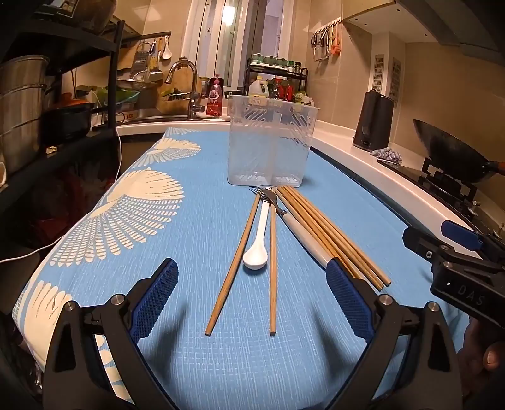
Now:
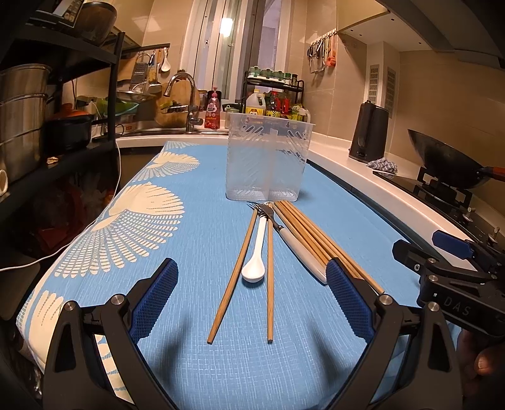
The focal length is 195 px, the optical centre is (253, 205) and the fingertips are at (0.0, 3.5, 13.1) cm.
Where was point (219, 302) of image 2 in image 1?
[218, 291]
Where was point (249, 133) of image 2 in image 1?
[252, 120]
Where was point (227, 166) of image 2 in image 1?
[229, 151]
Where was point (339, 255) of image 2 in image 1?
[344, 243]
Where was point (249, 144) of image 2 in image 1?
[252, 131]
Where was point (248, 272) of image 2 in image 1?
[250, 259]
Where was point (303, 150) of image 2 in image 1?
[307, 137]
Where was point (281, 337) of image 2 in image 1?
[284, 329]
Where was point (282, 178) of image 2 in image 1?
[286, 164]
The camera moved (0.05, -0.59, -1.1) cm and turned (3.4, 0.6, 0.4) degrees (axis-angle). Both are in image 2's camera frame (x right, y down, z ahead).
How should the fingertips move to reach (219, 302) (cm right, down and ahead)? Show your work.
Same point in image 1: (218, 291)
Lens distortion: too large to triangulate
Estimated depth ~ 15.5 cm
Right of the camera ~ -3.0 cm
Down from the camera ~ 8.7 cm
Offset = (right, down, depth) - fingertips = (-3.0, 8.7, 15.5) - (0.0, 3.5, 13.1) = (-3.0, 5.2, 2.4) cm
Between the fingers? no
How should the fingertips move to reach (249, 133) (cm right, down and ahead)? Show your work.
Same point in image 1: (252, 120)
Lens distortion: small
With the camera's turn undone = (252, 120) rotated by (-3.4, -0.6, -0.4) degrees = (249, 133)
Parallax in x = 249 - 249 = 0 px, too small to triangulate
Estimated depth ~ 30.8 cm
Right of the camera ~ -0.5 cm
Down from the camera ~ -11.9 cm
Offset = (right, down, depth) - fingertips = (-0.5, -11.9, 30.8) - (0.0, 3.5, 13.1) = (-0.5, -15.4, 17.7) cm
Between the fingers? no
